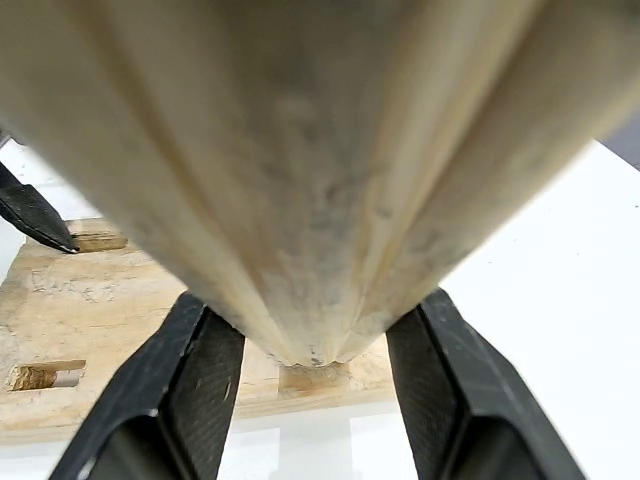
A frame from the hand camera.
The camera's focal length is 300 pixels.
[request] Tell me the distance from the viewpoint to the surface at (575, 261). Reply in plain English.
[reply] Close to 0.210 m.
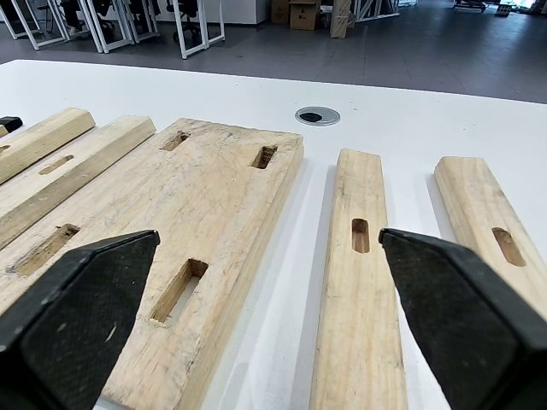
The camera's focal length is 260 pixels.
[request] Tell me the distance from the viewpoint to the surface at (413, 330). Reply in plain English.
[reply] Close to 0.077 m.
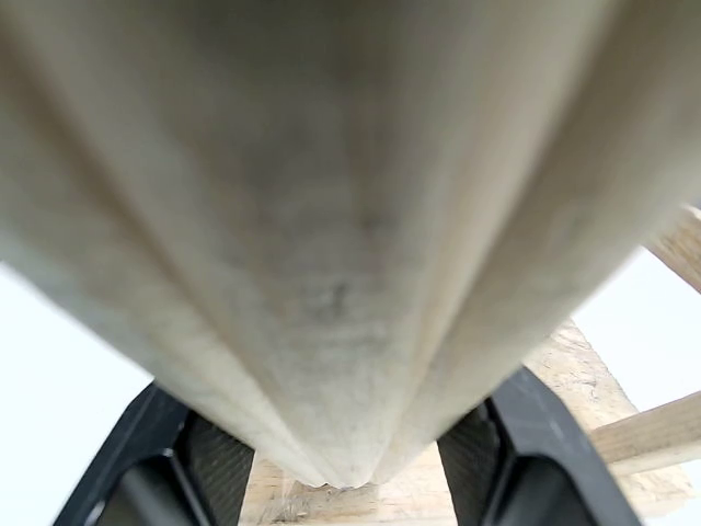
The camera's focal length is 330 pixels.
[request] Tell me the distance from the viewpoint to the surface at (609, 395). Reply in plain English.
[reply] Close to 0.191 m.
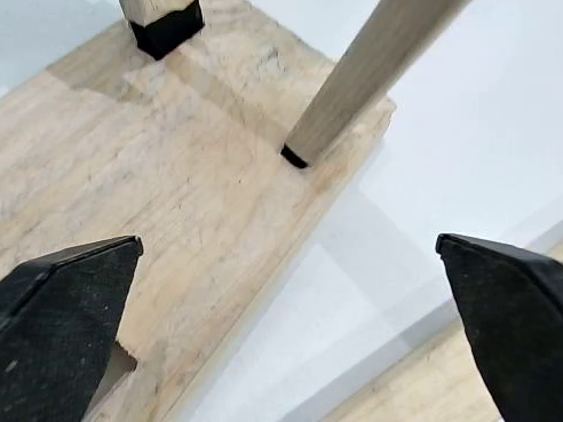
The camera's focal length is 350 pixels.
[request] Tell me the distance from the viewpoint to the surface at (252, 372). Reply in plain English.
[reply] Close to 0.146 m.
